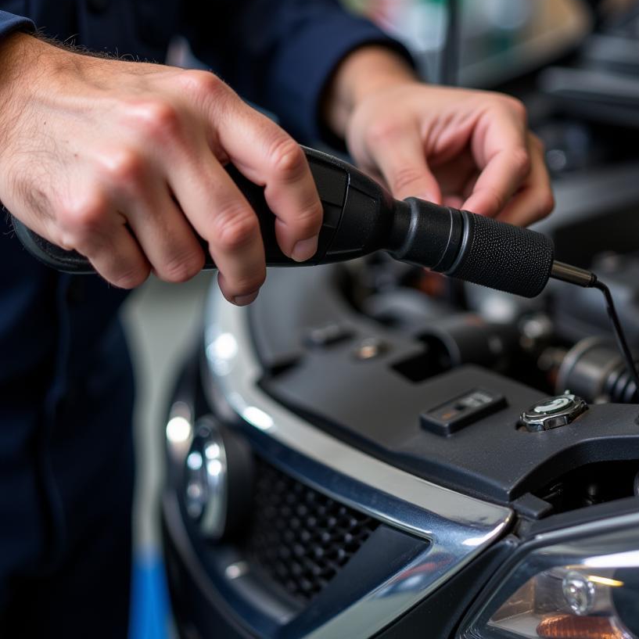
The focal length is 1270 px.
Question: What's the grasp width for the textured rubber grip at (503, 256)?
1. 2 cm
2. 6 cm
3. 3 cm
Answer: 3. 3 cm

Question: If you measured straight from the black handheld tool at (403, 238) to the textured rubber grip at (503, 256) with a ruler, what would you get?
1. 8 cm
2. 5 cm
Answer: 2. 5 cm

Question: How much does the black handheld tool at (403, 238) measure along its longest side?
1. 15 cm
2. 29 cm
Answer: 2. 29 cm

